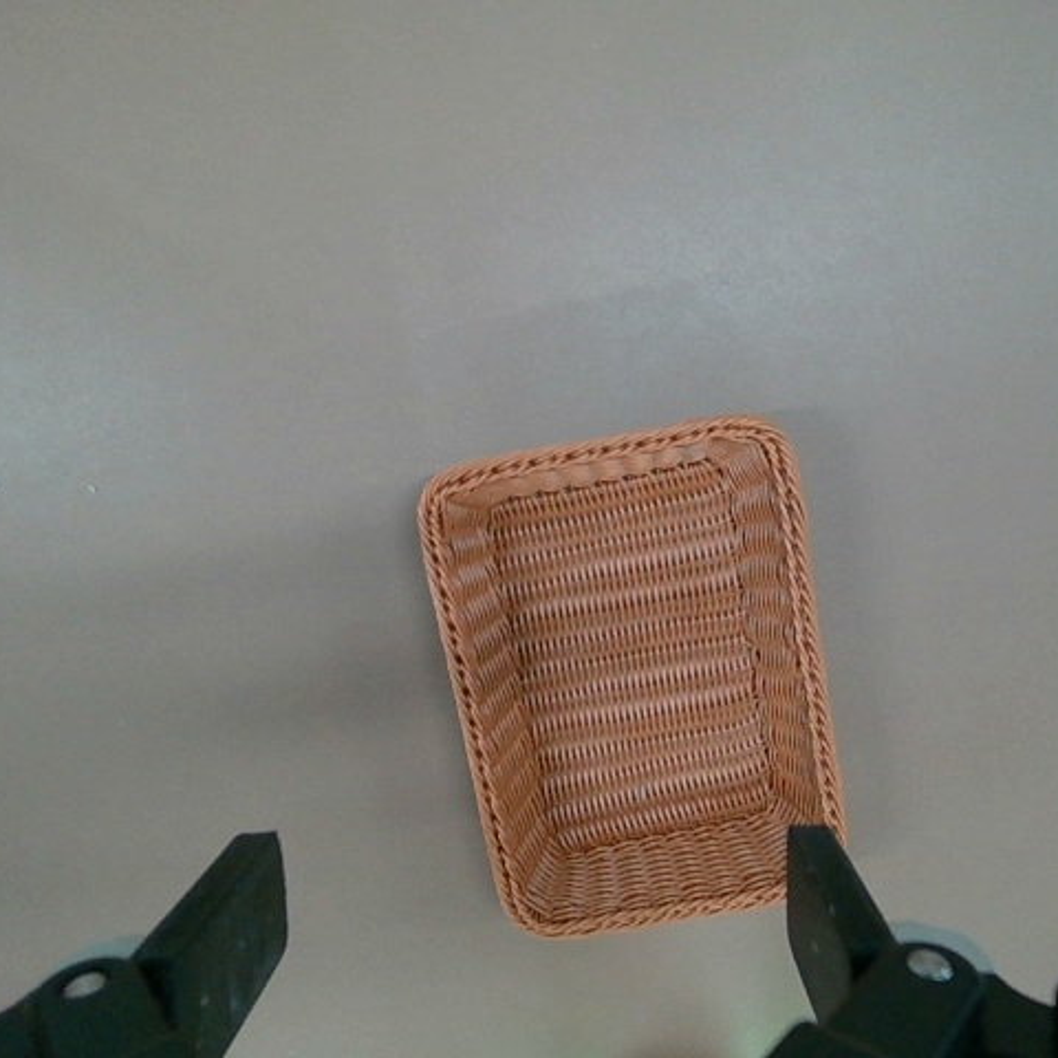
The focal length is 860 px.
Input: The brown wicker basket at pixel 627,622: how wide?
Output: Roughly 9.5 inches.
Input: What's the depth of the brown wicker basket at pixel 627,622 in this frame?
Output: Roughly 24.2 inches.
